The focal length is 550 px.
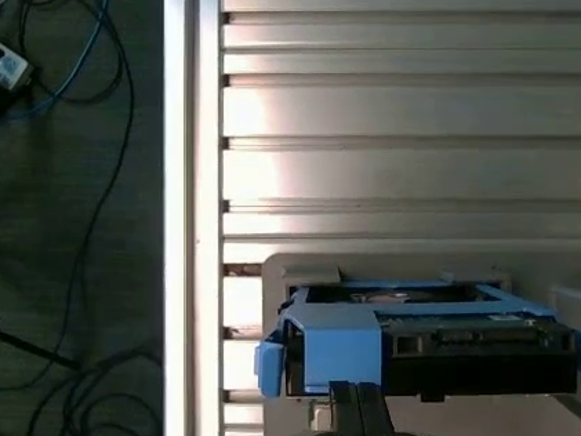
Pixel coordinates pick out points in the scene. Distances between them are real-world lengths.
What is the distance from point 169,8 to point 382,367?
26.7 cm

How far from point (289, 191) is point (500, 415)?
0.607ft

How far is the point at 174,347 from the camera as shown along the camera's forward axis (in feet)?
1.154

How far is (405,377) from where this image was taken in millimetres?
187

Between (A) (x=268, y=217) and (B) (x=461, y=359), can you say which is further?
(A) (x=268, y=217)

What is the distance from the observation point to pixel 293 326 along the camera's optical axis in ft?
0.674

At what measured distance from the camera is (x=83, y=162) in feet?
3.967

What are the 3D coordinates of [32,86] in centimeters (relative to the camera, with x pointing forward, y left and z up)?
(121.2, 56.3, 28.9)

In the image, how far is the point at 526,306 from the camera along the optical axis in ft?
0.730

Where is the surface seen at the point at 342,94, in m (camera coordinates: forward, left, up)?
(0.342, -0.033, 0.078)

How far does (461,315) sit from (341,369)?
60mm

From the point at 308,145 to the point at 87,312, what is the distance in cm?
101.5

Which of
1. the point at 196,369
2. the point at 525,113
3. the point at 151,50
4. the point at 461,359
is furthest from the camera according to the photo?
the point at 151,50

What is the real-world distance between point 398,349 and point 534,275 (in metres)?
0.183

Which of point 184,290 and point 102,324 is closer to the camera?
point 184,290

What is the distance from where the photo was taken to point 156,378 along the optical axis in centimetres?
121.3

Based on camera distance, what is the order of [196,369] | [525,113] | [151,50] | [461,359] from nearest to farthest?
[461,359] → [525,113] → [196,369] → [151,50]

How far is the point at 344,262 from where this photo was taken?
341 mm

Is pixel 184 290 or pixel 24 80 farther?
pixel 24 80

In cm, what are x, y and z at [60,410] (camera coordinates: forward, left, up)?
(123.5, 50.2, -42.0)

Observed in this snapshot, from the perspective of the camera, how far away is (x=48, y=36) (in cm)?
120.6

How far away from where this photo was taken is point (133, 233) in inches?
47.43

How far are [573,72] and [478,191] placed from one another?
0.318 ft
